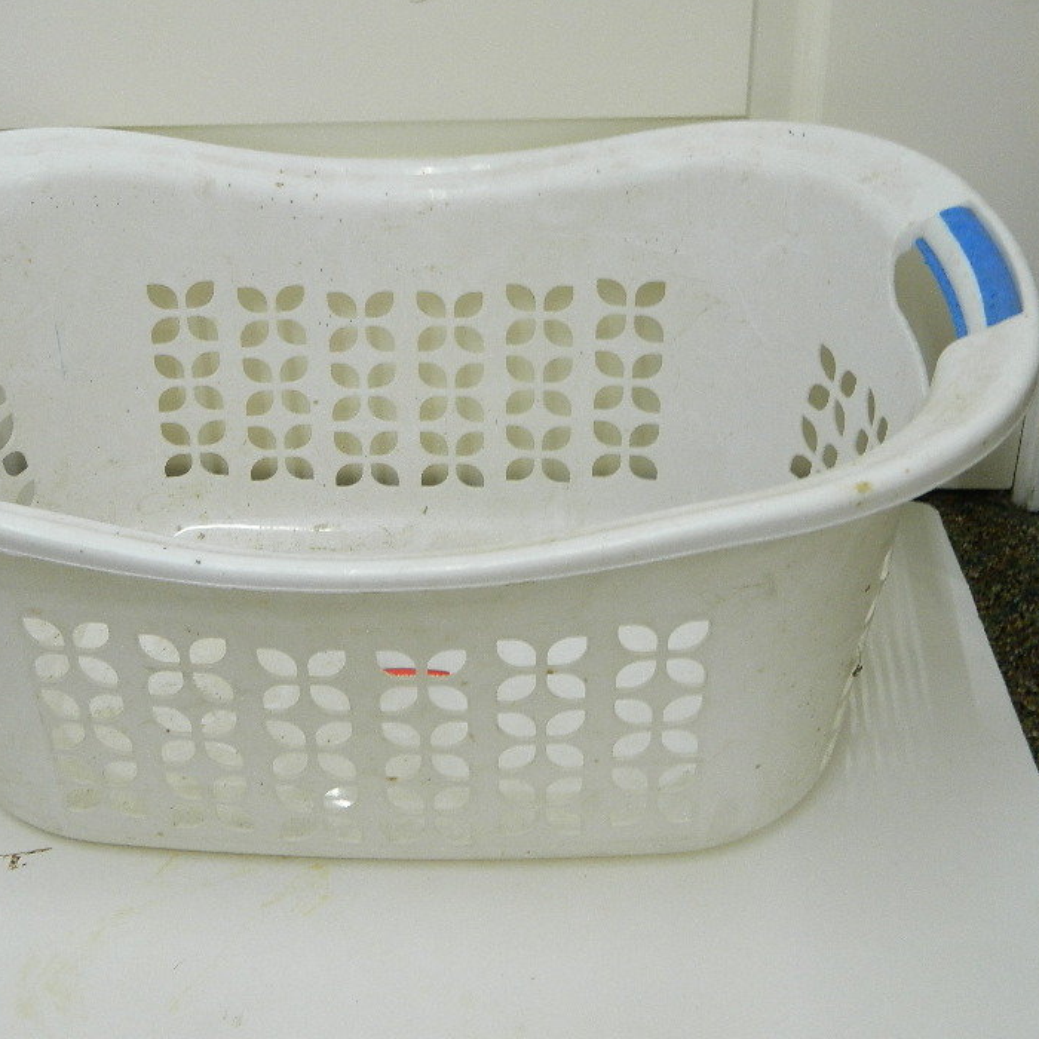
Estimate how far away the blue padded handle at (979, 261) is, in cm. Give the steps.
Endpoints: (943, 210), (996, 324)
Physical span ≈ 6.5 cm
Apparent span = √((996 - 943)² + (324 - 210)²) = 126 px
Focal length ≈ 1800 px
Distance from the camera = focal length · physical span / apparent span = 1800 · 6.5 / 126 = 92.9 cm
